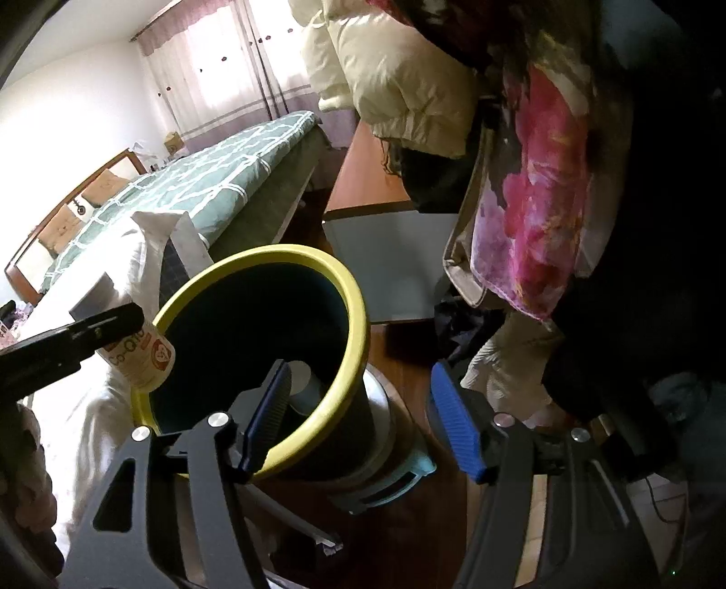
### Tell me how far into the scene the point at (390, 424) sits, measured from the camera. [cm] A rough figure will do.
approx. 40 cm

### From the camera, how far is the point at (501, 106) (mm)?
approx. 136 mm

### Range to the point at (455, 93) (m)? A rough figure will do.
approx. 0.15 m

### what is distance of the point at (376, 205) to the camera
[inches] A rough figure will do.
approx. 22 in

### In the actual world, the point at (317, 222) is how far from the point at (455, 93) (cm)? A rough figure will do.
approx. 174 cm

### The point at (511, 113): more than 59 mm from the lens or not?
yes

